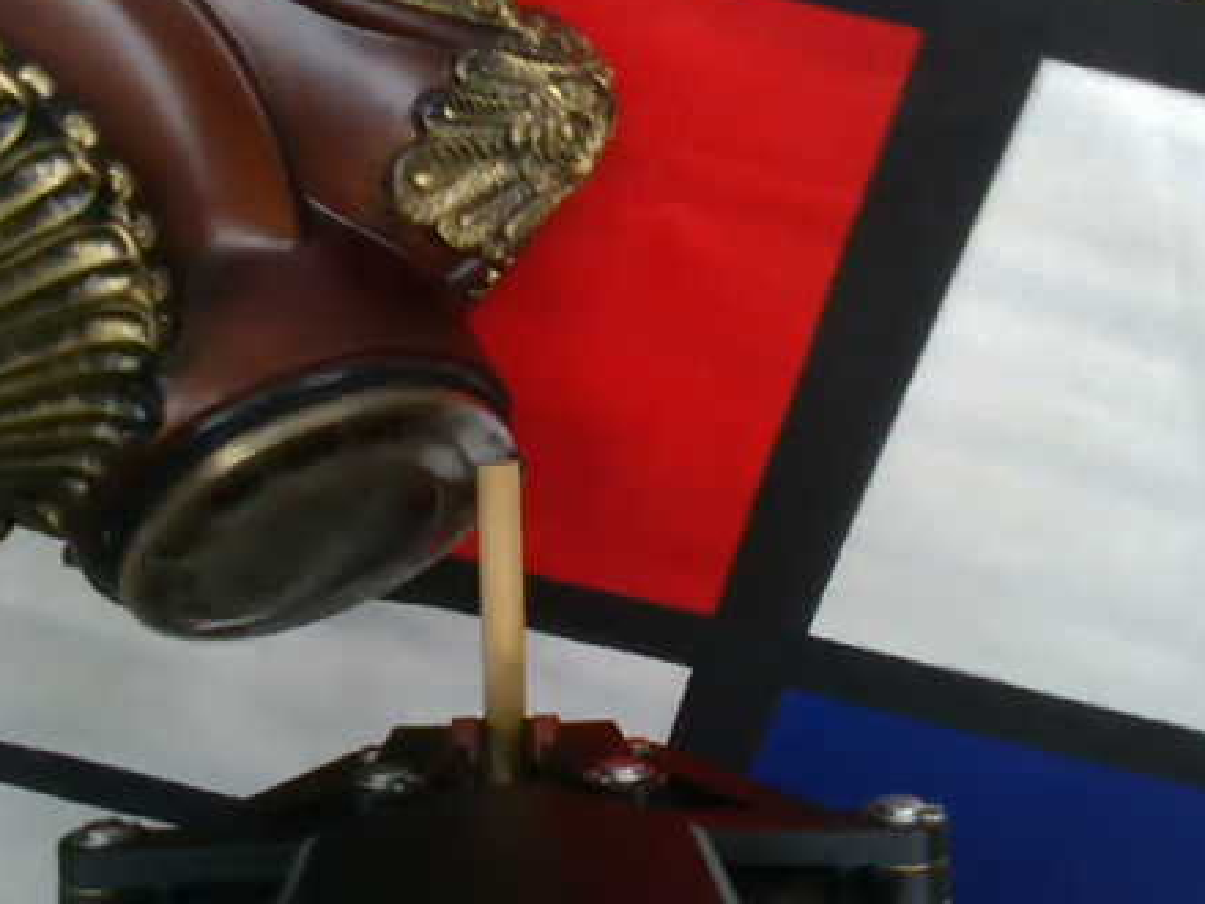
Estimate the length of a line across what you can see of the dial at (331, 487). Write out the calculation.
Actual size ≈ 8.3 cm
Endpoints: (88, 578), (501, 425)
Size in the image = √((501 − 88)² + (578 − 425)²) = 440 px
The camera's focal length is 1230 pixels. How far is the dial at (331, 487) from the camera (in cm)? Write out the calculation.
Distance = focal length × actual size ÷ size in the image = 1230 × 8.3 ÷ 440 = 23.2 cm
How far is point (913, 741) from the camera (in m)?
0.363
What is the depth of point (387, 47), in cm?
23.4
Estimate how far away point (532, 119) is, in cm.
24.4
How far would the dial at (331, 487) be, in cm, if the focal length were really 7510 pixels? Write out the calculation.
Distance = focal length × actual size ÷ size in the image = 7510 × 8.3 ÷ 440 = 141.7 cm
